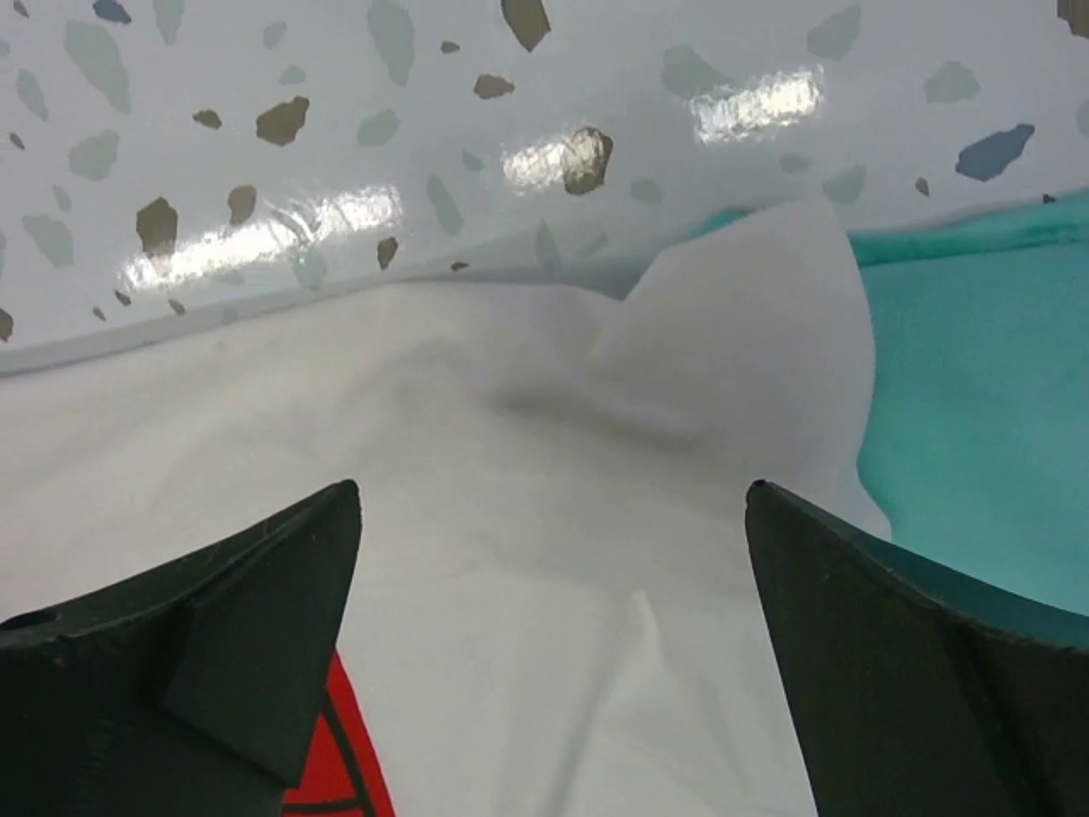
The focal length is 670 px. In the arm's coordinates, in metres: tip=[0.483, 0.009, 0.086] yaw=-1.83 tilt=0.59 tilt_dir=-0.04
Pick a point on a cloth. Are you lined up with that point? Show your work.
Cloth: at (553, 446)
Where the gripper would land: (585, 408)
Gap right in the image: about -0.011 m
Gap up in the image: about -0.014 m
Image right, in the arm's axes = (cos(yaw), sin(yaw)) = (cos(-1.83), sin(-1.83)) = (-0.256, -0.967)
Image up, in the arm's axes = (-sin(yaw), cos(yaw)) = (0.967, -0.256)
Move = gap right * image right + gap up * image up = -0.011 * (-0.256, -0.967) + (-0.014) * (0.967, -0.256) = (-0.011, 0.014) m
Target = tip + move = (0.483, 0.009) + (-0.011, 0.014) = (0.472, 0.023) m
Length of the move = sqrt((-0.011)^2 + 0.014^2) = 0.018 m
Lined up (within 0.02 m)? 0.018 < 0.02, so yes
